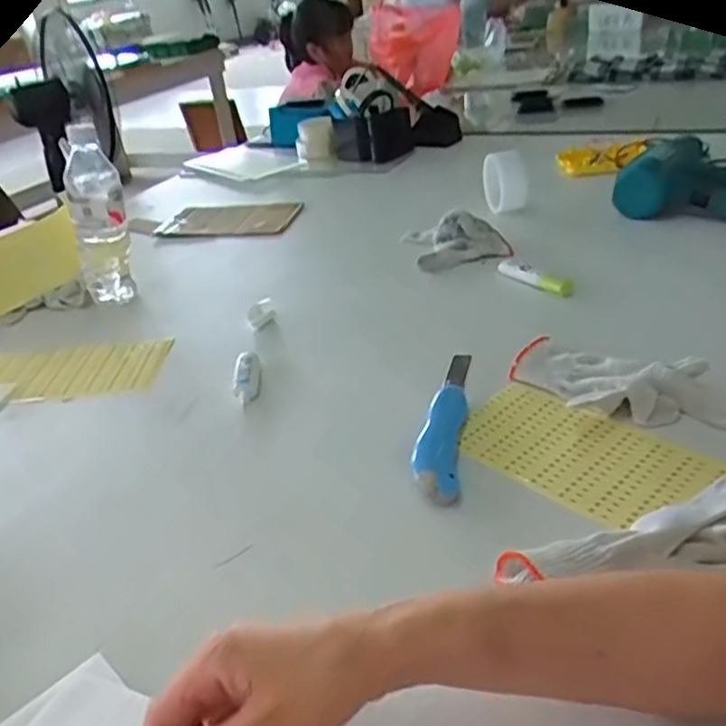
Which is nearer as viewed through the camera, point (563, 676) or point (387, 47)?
point (563, 676)

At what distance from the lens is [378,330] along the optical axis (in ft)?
3.339

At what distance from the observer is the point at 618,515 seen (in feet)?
1.615

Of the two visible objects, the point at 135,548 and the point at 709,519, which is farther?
the point at 135,548

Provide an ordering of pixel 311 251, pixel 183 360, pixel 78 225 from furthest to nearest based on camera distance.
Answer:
pixel 311 251 → pixel 78 225 → pixel 183 360

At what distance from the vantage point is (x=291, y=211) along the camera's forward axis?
1200 mm

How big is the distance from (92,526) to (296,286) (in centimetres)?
58.2

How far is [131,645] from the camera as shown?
0.565 meters

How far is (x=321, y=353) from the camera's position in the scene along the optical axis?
42.01 inches

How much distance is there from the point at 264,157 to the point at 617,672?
1461 millimetres

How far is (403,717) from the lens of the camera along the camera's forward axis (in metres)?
0.353

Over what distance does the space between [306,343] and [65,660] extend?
61.2 centimetres

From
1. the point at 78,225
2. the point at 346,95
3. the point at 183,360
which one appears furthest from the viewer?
the point at 346,95

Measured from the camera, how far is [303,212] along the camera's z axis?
119.5cm

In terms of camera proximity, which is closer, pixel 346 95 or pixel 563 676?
pixel 563 676

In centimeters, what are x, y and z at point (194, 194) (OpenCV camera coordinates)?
(-37.9, -37.9, 155.1)

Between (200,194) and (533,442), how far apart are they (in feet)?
3.883

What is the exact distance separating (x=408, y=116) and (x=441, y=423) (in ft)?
3.476

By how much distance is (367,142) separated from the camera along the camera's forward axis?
1.412 m

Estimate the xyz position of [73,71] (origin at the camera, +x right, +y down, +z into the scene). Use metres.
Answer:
(-0.842, -0.847, 2.005)

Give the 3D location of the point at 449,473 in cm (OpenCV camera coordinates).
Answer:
(6.7, 8.5, 53.2)

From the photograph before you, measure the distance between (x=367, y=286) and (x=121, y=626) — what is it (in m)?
0.594

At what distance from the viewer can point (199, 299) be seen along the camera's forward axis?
1.165m
